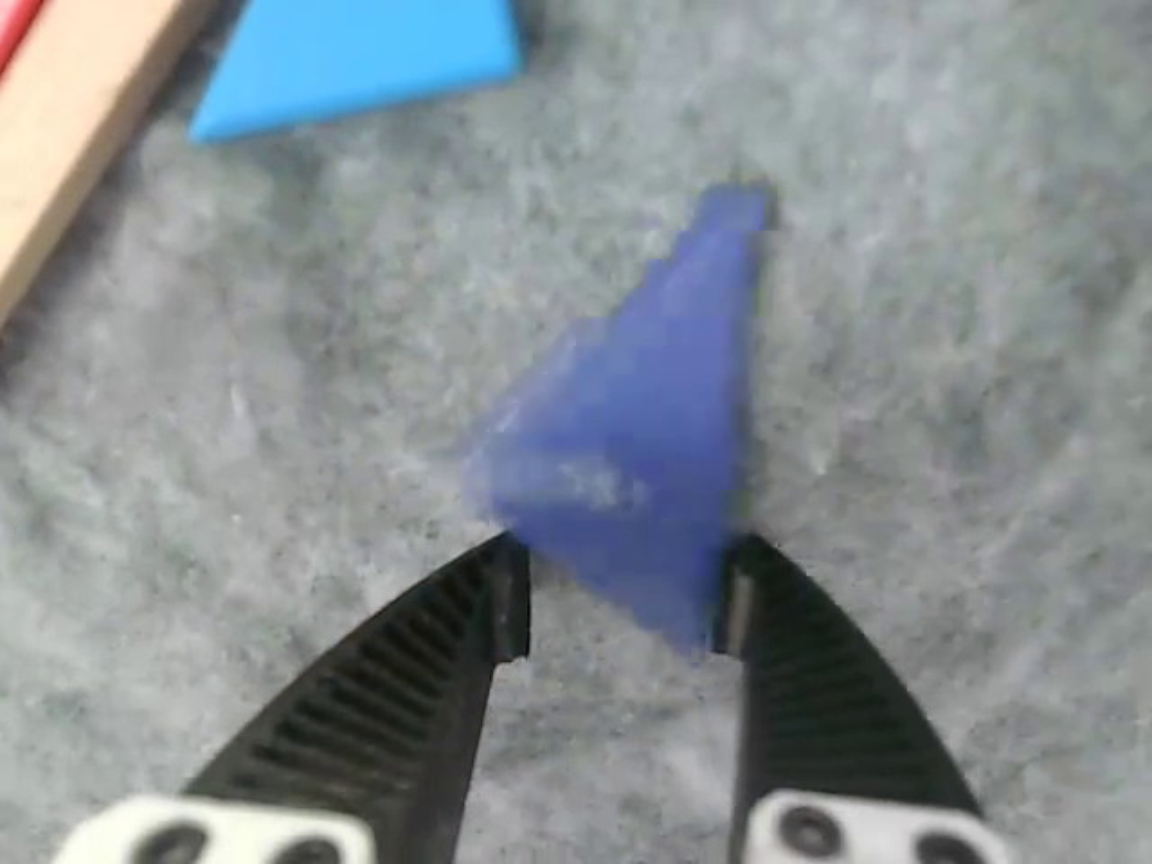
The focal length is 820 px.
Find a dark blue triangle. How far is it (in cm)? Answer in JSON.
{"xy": [605, 459], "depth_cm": 11.2}
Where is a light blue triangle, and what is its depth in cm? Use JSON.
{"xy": [306, 62], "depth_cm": 8.1}
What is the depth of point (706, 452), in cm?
11.1
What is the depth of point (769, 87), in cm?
9.1
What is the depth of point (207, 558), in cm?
12.3
